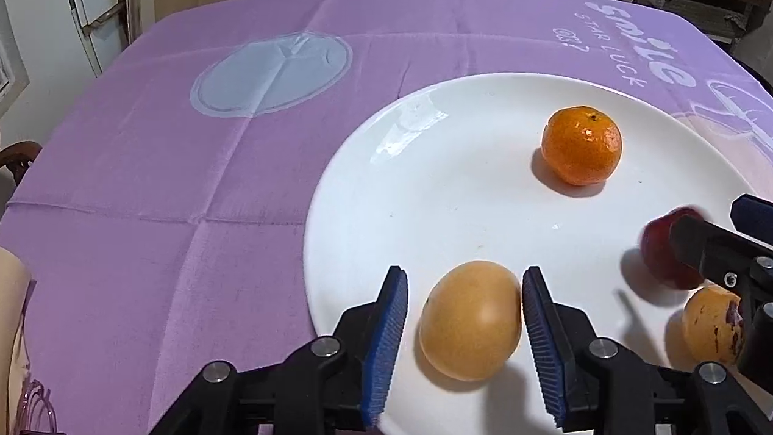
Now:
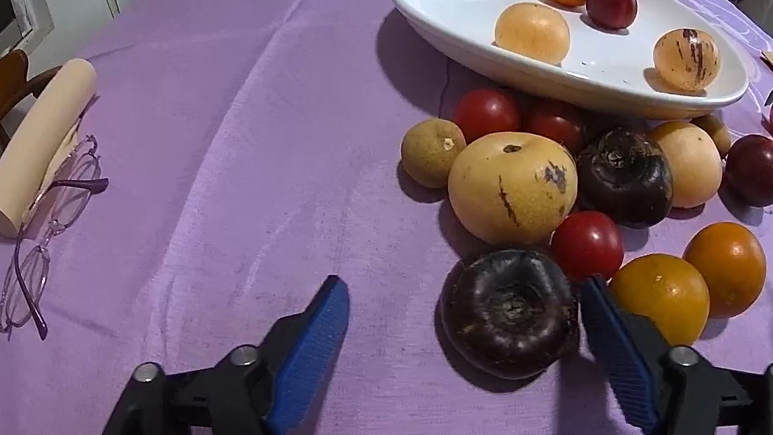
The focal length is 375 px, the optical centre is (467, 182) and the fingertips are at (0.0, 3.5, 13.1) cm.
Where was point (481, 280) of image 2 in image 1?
out of view
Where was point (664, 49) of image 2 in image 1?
[696, 330]
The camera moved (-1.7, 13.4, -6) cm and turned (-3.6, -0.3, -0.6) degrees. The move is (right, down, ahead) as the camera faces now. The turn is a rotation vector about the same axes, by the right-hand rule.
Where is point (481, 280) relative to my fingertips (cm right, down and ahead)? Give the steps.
In image 1: out of view, so can't triangulate
Depth by eye: about 11.0 cm
Right of the camera = (x - centre x) * depth / focal length = (481 - 467) * 11.0 / 375 = 0.4 cm
Down from the camera = (y - centre y) * depth / focal length = (280 - 182) * 11.0 / 375 = 2.9 cm
Offset = (right, down, depth) - fingertips = (0.4, 2.9, 11.0) - (0.0, 3.5, 13.1) = (0.4, -0.6, -2.1) cm
Between the fingers? maybe
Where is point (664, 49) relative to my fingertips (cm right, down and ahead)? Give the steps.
In image 1: (696, 330)
Lens distortion: too large to triangulate
Depth by eye: about 19.4 cm
Right of the camera: about 11.9 cm
Down from the camera: about -8.1 cm
Offset = (right, down, depth) - fingertips = (11.9, -8.1, 19.4) - (0.0, 3.5, 13.1) = (11.9, -11.6, 6.3) cm
Between the fingers? no
